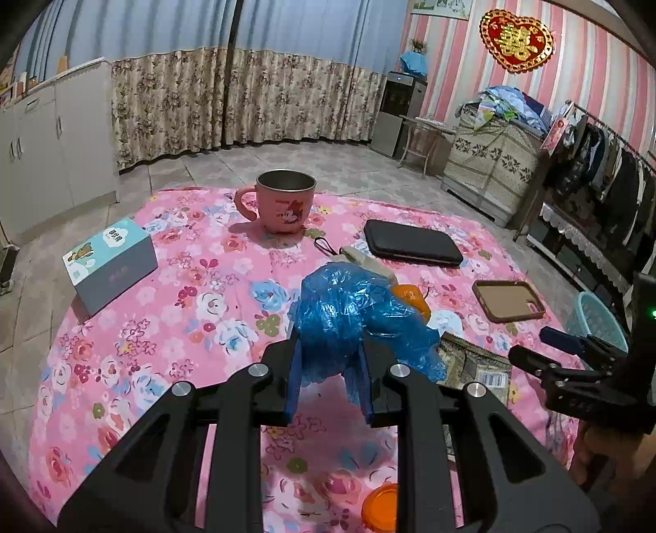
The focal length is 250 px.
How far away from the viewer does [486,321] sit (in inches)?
10.87

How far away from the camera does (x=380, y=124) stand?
2.598 metres

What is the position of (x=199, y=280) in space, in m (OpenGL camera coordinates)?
(-0.140, -0.021, -0.252)

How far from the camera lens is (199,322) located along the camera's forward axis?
0.212 m

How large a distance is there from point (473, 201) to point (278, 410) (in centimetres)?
233.5

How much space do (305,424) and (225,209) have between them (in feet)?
1.058

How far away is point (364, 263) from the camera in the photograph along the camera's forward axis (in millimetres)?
263

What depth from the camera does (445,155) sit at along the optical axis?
226.1 centimetres

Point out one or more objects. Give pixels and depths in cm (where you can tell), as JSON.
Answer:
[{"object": "crumpled blue plastic bag", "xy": [353, 316], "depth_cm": 10.2}, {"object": "teal box", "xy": [111, 263], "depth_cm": 18.7}, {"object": "pink mug", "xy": [283, 201], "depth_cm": 29.9}, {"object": "orange lid", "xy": [379, 506]}, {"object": "pink floral table", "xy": [164, 312], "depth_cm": 21.0}]

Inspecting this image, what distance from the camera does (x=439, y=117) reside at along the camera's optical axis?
228.4 cm

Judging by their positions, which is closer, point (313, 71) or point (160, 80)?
point (160, 80)

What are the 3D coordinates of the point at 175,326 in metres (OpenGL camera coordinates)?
(-0.143, -0.061, -0.202)

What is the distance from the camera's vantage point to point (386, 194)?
68.92 inches

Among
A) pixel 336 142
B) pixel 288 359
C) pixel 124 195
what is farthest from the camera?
pixel 336 142

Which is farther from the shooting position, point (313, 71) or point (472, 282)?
point (313, 71)

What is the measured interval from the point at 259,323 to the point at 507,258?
18.03 inches

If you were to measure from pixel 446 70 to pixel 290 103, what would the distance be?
1748 mm

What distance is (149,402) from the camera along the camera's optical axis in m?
0.140
